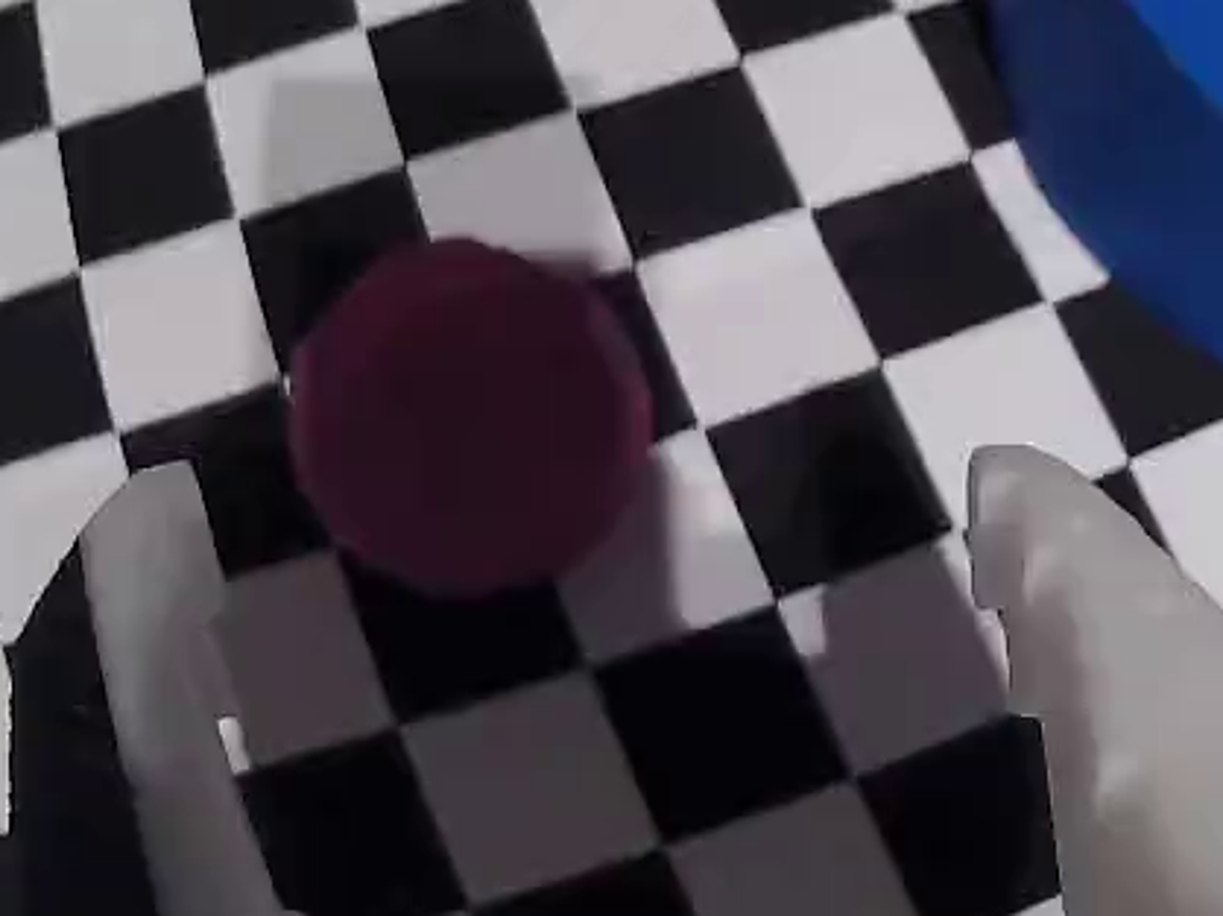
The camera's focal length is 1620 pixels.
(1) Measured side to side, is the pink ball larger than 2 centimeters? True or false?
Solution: true
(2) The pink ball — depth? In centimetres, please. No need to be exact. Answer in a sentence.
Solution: The distance between the lens and the pink ball is 13 centimeters.
